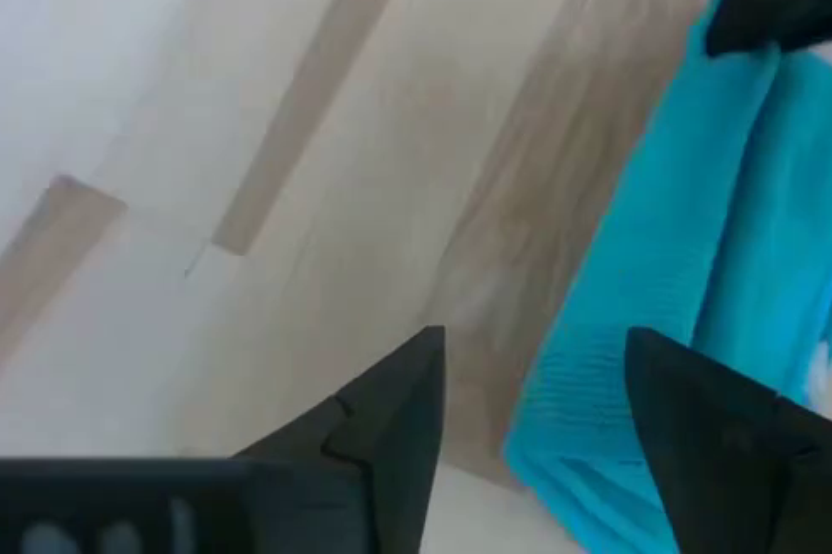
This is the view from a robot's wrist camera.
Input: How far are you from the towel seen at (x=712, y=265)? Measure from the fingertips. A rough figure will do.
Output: Around 3 inches
